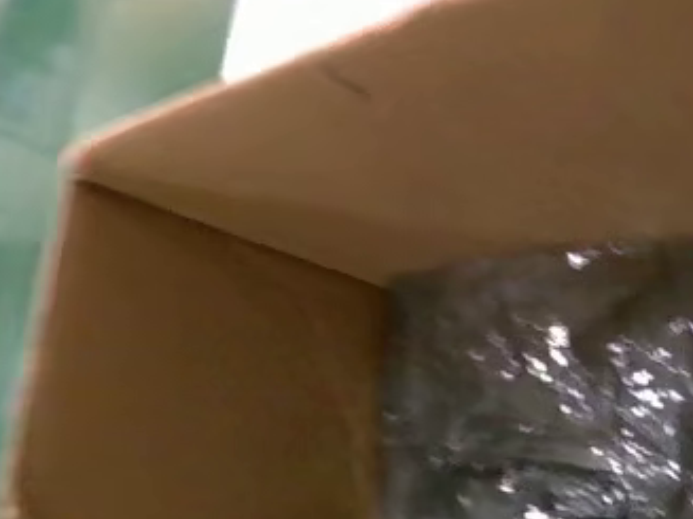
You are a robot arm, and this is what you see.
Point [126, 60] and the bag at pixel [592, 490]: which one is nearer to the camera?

bag at pixel [592, 490]

